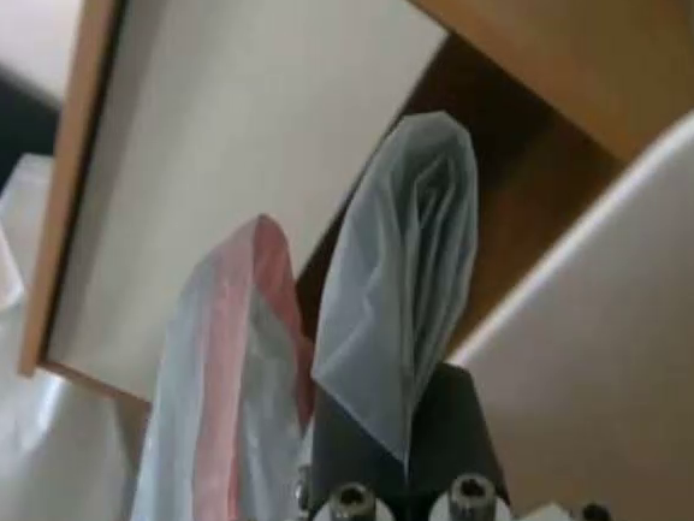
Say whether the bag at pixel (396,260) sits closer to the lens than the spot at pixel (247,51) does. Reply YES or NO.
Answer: YES.
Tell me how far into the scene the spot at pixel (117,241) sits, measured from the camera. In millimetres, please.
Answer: 393
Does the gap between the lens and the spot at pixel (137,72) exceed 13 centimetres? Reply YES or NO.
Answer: YES.
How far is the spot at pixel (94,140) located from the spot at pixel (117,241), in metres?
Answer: 0.066
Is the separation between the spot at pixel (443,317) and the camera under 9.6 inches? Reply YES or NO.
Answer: YES.
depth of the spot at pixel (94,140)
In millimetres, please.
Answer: 344
